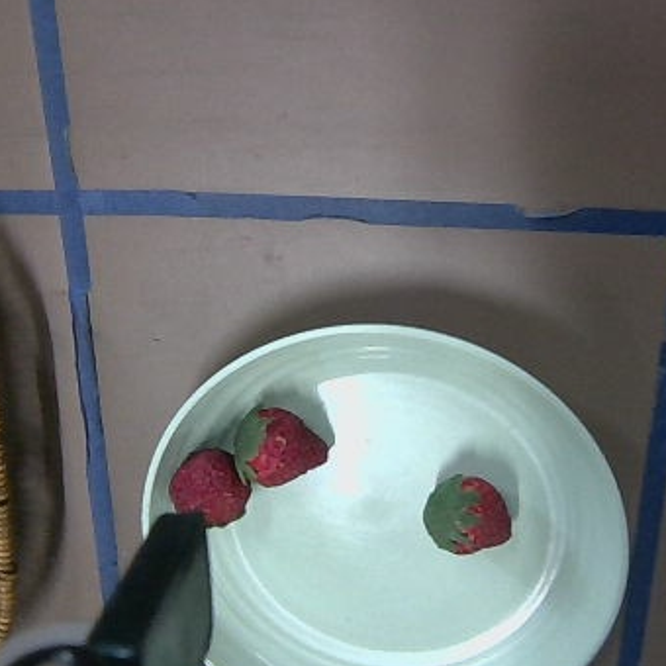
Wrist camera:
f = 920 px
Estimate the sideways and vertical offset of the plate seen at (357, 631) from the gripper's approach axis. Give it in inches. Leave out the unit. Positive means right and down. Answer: [-1.7, 6.0]
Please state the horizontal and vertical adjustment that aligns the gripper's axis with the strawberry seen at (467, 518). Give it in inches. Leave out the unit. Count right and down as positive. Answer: [0.2, 3.1]
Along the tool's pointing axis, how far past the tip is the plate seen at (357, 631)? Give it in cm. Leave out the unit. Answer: 21.9
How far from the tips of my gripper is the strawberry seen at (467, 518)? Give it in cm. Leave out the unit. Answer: 19.6
